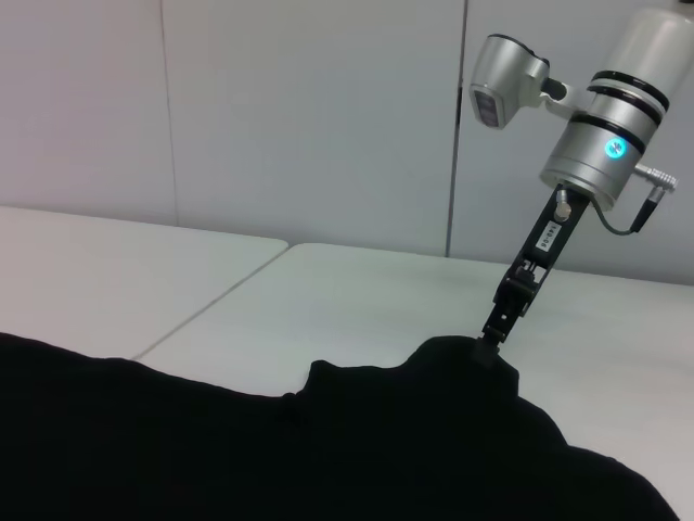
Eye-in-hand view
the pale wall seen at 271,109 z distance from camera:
84 cm
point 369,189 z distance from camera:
84 cm
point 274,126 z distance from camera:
85 cm
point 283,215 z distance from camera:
89 cm
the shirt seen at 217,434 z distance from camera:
44 cm
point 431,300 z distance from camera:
69 cm
